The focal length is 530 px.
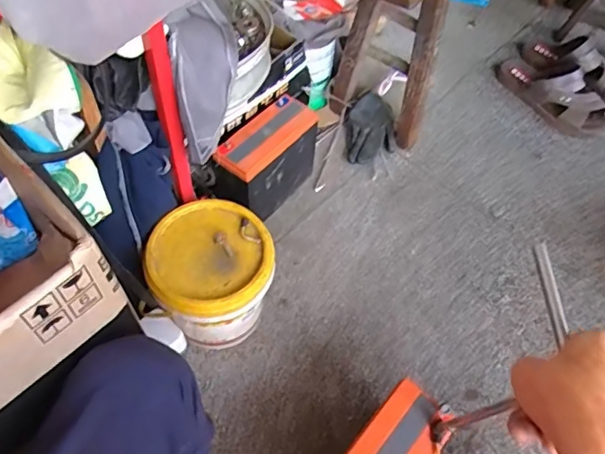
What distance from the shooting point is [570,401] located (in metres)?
0.283

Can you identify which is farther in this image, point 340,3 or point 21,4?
point 340,3

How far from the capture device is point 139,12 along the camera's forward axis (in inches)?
11.83

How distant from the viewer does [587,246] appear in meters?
0.970

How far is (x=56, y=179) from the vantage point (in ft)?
1.954

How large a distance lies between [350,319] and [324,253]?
125 mm

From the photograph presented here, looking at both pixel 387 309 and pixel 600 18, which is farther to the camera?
pixel 600 18

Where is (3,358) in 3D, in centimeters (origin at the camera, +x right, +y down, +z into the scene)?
(-20.1, 8.8, 35.1)

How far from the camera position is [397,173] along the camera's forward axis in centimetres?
103.6

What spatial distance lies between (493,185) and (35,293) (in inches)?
35.19

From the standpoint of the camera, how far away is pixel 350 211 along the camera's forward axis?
0.976 metres

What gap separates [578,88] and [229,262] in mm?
893

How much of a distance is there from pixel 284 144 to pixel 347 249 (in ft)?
0.709

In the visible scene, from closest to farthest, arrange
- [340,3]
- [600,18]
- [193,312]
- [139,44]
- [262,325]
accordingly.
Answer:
[139,44] < [193,312] < [262,325] < [340,3] < [600,18]

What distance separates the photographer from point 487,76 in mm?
1235

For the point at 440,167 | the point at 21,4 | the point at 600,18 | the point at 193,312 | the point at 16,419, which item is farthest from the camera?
the point at 600,18

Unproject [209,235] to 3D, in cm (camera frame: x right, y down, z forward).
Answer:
(-12.9, 1.1, 72.8)

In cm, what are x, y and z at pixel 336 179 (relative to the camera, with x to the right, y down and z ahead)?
(6.4, -9.1, 101.1)

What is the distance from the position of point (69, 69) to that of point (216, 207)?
0.279 metres

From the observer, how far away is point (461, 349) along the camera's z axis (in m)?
0.839

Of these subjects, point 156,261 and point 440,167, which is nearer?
point 156,261

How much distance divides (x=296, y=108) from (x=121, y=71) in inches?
14.19

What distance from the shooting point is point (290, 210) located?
37.85 inches
